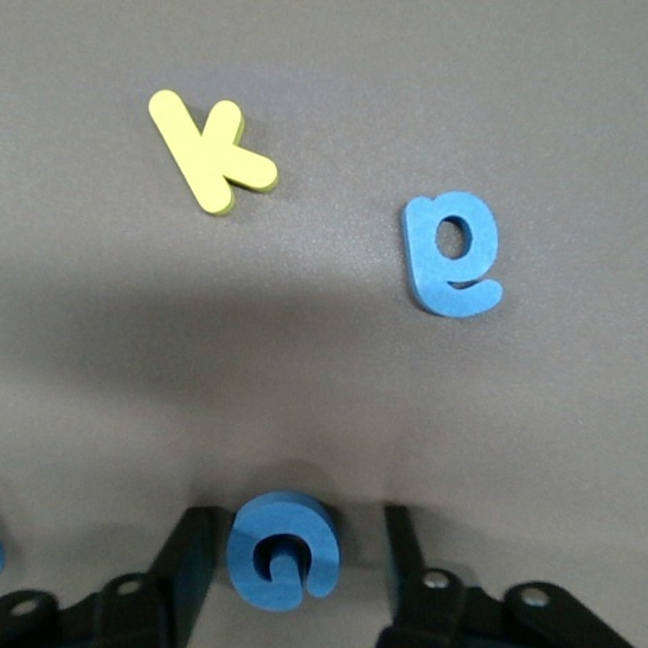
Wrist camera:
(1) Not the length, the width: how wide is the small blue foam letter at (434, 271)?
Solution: Roughly 24 mm.
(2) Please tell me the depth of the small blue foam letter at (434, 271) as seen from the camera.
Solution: Roughly 142 mm.
